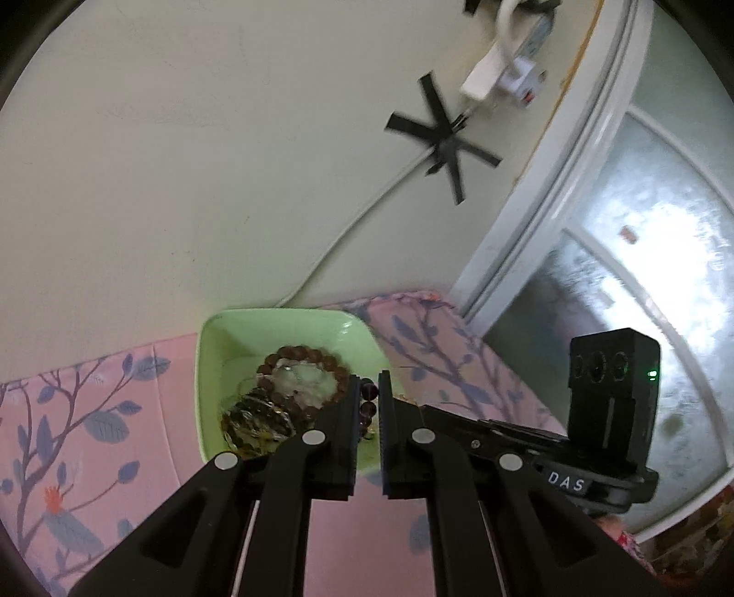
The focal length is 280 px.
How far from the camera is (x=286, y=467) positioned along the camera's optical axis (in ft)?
0.216

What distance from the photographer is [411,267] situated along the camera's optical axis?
416 millimetres

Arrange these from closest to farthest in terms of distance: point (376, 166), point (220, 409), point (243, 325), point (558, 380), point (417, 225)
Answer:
1. point (220, 409)
2. point (376, 166)
3. point (243, 325)
4. point (417, 225)
5. point (558, 380)

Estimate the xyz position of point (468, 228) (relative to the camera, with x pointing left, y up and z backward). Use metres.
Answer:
(-0.169, 0.140, -0.438)

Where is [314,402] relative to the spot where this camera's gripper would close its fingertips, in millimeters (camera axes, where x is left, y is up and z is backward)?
(51, -52, -129)

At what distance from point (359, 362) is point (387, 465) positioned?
0.741ft

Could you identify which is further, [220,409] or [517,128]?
[517,128]

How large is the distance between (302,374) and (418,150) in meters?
0.262

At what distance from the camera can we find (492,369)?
1.362 feet

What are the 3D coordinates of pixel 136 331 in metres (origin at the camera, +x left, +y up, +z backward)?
(0.218, -0.018, -0.200)

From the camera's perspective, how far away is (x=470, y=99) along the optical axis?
21.3 centimetres

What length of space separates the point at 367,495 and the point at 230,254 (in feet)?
0.794

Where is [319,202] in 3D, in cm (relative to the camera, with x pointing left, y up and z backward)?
(4.3, 9.9, -23.7)

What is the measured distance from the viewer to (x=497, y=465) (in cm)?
6.5

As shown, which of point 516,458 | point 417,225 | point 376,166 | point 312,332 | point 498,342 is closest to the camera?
point 516,458

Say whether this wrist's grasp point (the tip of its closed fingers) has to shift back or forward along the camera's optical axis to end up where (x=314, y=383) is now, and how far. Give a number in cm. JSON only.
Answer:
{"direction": "forward", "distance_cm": 15.3}

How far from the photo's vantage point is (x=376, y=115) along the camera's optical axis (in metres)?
0.198

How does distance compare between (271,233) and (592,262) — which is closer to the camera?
(271,233)

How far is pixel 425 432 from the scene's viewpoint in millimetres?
82

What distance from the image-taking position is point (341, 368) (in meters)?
0.297

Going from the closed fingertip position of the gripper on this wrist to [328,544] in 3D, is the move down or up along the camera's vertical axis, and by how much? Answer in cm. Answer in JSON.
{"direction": "down", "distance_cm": 14.8}

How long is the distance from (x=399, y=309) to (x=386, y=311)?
2.6 centimetres

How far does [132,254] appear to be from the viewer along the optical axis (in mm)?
155

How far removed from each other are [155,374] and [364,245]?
0.266 metres

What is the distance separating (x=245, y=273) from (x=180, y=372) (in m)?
0.119

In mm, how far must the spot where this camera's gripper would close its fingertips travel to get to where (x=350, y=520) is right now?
151

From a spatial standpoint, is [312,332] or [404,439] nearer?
[404,439]
